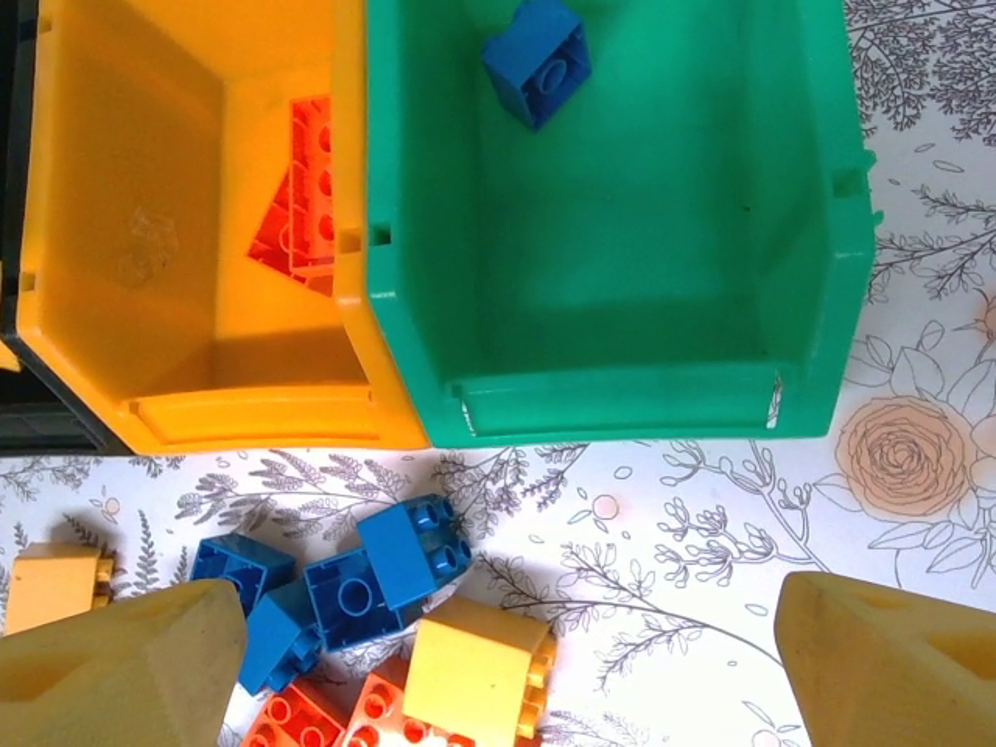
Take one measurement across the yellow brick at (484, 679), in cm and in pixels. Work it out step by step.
Real size: about 4.8 cm
Opposite edges: (409, 661), (546, 694)
Size in pixels = sqrt((546 - 409)^2 + (694 - 661)^2) = 141 px
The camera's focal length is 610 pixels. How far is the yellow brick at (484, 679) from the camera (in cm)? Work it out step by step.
Depth = focal length * real size / size in pixels = 610 * 4.8 / 141 = 20.8 cm
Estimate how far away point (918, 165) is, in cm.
20.1
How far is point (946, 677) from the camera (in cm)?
6.1
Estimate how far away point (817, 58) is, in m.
0.138
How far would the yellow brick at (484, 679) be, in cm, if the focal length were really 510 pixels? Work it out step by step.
Depth = focal length * real size / size in pixels = 510 * 4.8 / 141 = 17.4 cm
